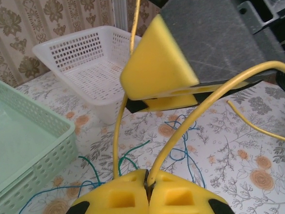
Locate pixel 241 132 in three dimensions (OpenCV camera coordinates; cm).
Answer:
(22.4, 5.8, 42.0)

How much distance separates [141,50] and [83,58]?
23.05 inches

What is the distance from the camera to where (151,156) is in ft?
1.24

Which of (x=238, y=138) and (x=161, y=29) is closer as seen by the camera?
(x=161, y=29)

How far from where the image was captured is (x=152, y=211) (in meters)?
0.06

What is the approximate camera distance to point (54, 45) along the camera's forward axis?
552mm

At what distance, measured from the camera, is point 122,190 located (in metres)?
0.07

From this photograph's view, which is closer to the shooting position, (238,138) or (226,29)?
(226,29)

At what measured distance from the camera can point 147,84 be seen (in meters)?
0.09

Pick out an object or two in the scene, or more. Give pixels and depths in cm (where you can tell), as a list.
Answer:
- mint basket (32,129): 42.8 cm
- yellow cable (182,131)

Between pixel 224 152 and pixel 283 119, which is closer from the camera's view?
pixel 224 152

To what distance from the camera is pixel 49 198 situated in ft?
1.04

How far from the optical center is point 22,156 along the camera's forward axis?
375 mm

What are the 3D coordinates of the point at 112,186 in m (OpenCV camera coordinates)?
(-0.012, 0.031, 0.073)

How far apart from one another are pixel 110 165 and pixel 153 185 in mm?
306

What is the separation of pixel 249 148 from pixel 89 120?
0.36 m

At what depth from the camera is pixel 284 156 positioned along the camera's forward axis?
14.63 inches

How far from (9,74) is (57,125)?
33.0cm
